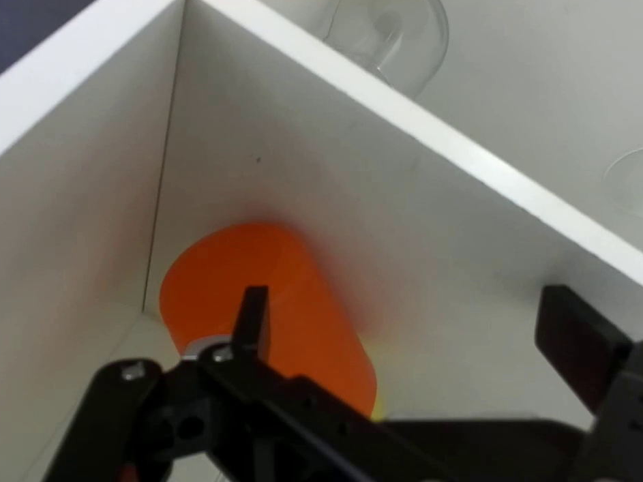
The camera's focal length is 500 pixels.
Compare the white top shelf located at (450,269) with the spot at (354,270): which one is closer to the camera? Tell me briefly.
The white top shelf located at (450,269), it seems.

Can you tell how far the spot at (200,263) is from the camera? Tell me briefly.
The spot at (200,263) sits about 193 mm away.

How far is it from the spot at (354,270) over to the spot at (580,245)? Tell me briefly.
Roughly 88 mm in a straight line.

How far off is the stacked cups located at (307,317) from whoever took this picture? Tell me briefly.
187 mm or so.

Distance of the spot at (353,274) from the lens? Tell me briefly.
The camera is 211 mm from the spot at (353,274).

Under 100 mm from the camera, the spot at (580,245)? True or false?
False

